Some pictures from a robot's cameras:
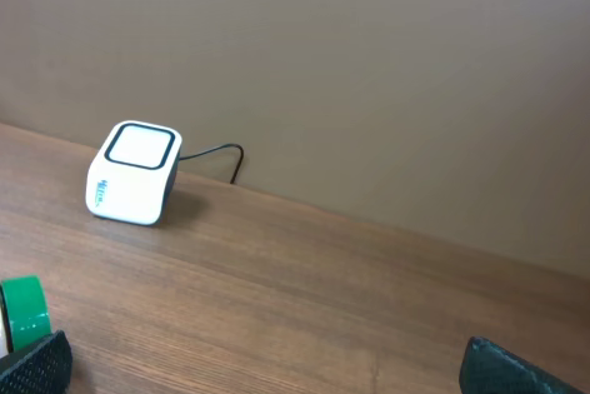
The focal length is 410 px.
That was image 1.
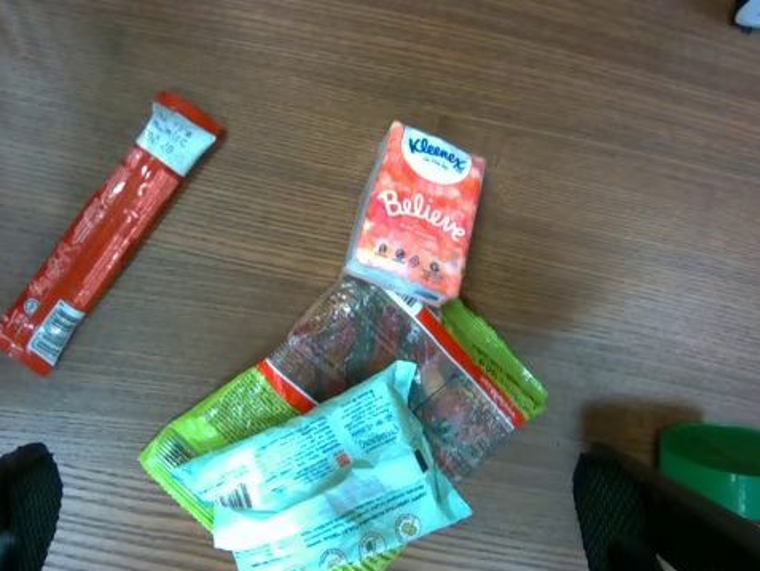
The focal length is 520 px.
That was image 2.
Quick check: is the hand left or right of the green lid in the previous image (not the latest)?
right
